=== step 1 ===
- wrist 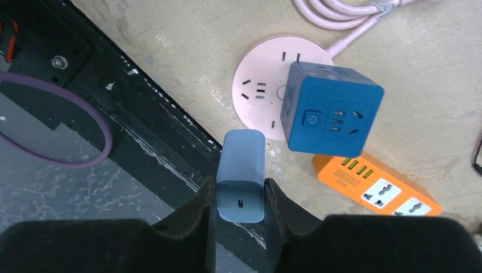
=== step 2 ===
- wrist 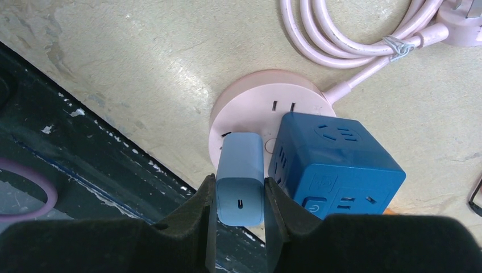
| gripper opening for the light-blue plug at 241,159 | 2.5 cm |
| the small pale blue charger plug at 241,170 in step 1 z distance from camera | 13.4 cm |
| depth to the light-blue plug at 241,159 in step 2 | 14.2 cm |
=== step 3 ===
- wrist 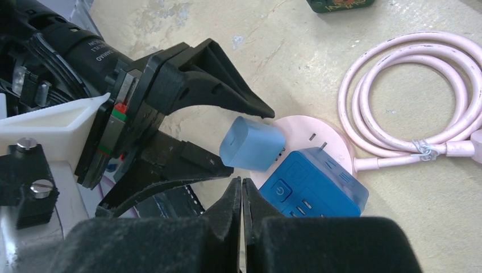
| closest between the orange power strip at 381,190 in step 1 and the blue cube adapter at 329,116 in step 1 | the blue cube adapter |
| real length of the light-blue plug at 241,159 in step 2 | 5.9 cm |
